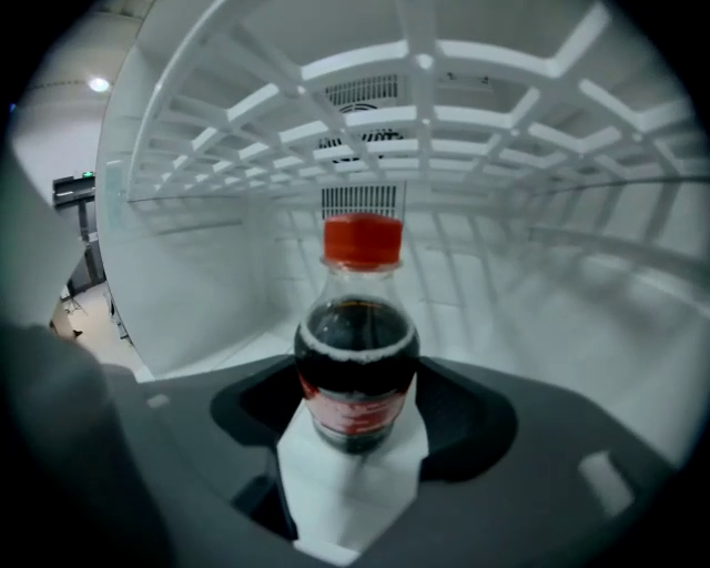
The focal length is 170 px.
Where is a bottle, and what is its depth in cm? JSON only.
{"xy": [356, 352], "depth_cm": 5.7}
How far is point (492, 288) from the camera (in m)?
0.145
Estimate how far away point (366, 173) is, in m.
0.121
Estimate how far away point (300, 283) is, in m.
0.233
